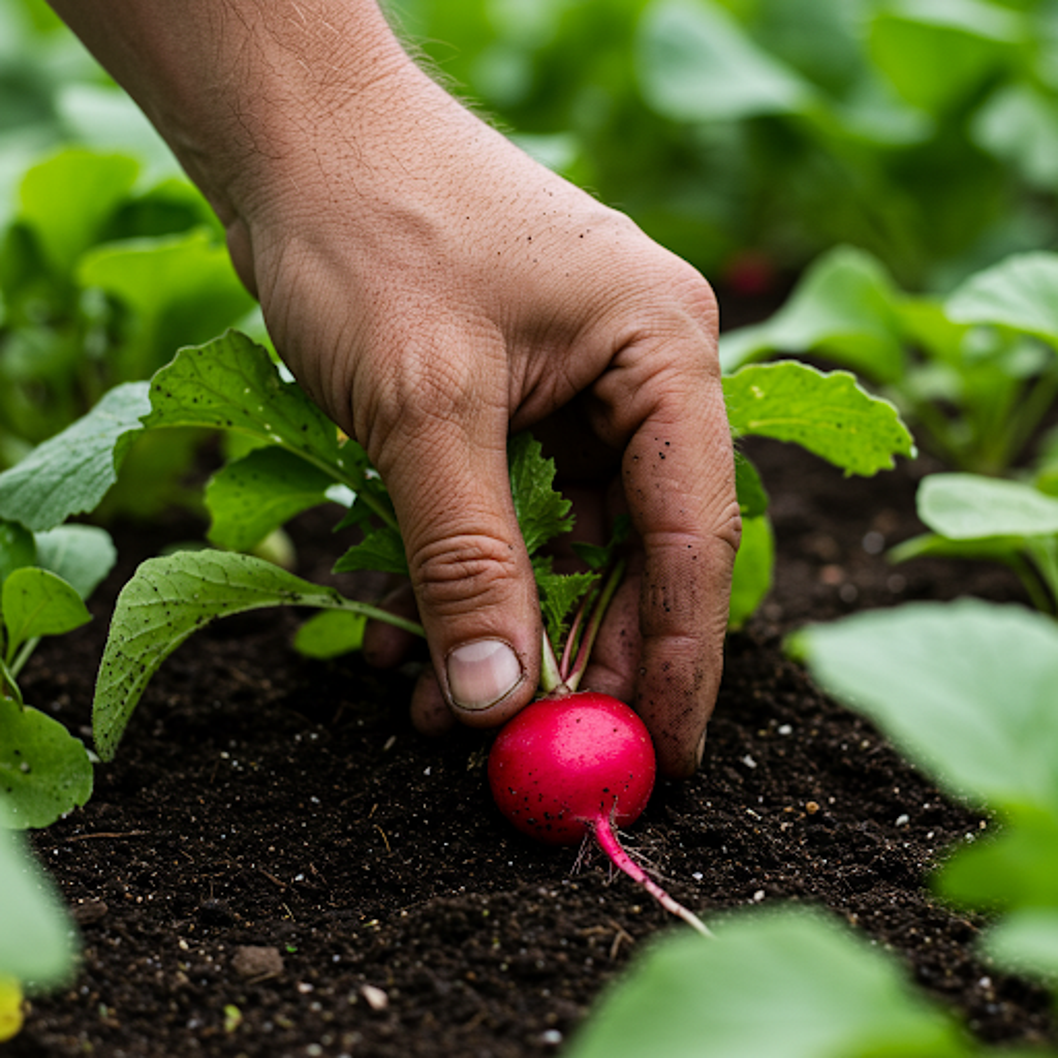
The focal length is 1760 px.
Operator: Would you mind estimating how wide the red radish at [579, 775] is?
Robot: That'd be about 3.1 cm.
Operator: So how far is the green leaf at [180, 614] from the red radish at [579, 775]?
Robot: About 8.7 cm.
